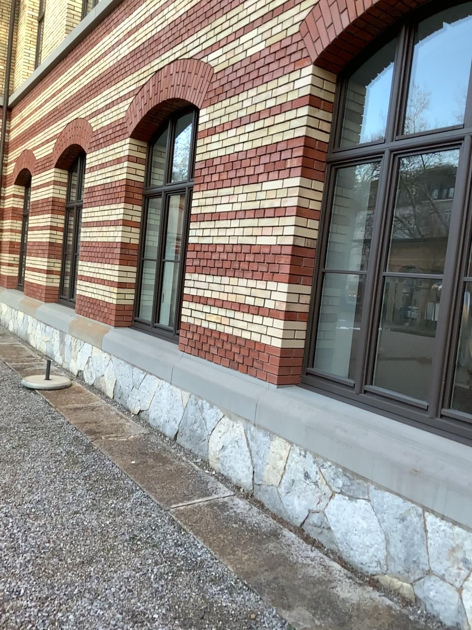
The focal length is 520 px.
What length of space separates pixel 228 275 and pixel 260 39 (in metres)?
1.93

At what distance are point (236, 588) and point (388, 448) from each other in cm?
111

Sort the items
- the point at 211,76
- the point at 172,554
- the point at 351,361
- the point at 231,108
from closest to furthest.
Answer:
1. the point at 172,554
2. the point at 351,361
3. the point at 231,108
4. the point at 211,76

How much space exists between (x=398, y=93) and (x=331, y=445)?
2.30 m

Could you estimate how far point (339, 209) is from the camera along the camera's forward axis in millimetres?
4152

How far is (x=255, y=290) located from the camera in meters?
4.14

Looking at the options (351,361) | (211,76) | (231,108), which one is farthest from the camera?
(211,76)

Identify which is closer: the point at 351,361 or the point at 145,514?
the point at 145,514

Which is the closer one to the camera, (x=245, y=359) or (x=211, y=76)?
(x=245, y=359)

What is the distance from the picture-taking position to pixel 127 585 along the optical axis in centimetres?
267

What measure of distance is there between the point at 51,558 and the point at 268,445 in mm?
1594

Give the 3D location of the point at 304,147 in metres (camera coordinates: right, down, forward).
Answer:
(0.51, -1.18, 3.84)

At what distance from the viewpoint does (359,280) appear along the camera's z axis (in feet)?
13.6

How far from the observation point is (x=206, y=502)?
146 inches

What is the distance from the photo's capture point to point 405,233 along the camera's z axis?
339 cm

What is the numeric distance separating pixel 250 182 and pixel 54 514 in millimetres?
2829

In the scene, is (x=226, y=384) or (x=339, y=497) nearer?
(x=339, y=497)

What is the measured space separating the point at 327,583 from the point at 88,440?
2.69 metres

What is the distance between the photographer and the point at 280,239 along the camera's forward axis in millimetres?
3932

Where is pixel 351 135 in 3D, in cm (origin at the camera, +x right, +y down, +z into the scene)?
(94, -139, 419)

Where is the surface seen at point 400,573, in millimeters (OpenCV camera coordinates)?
(881, 1411, 2775)

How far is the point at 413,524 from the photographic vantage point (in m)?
2.72

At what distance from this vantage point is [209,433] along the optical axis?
4.44 m
